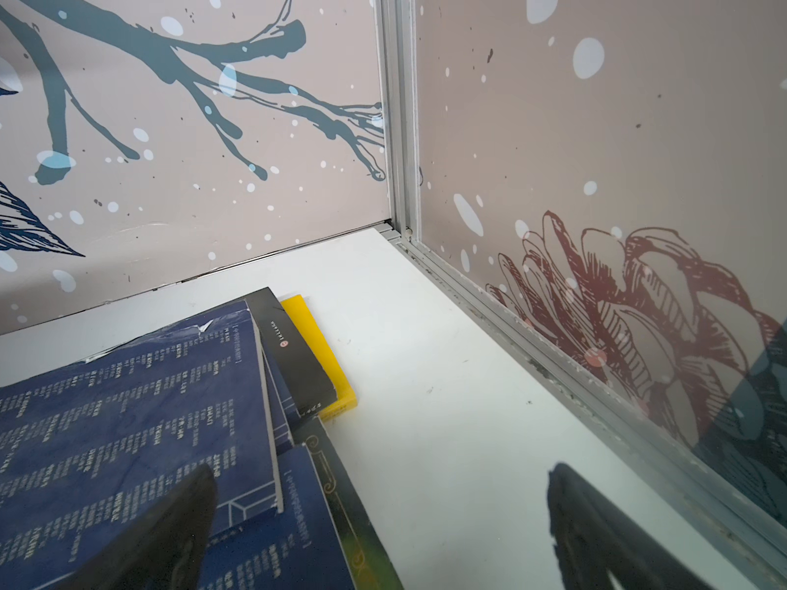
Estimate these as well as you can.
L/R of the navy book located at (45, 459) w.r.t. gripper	left
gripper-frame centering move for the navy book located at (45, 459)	left 0.167m; down 0.054m
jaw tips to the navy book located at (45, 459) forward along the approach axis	0.047m
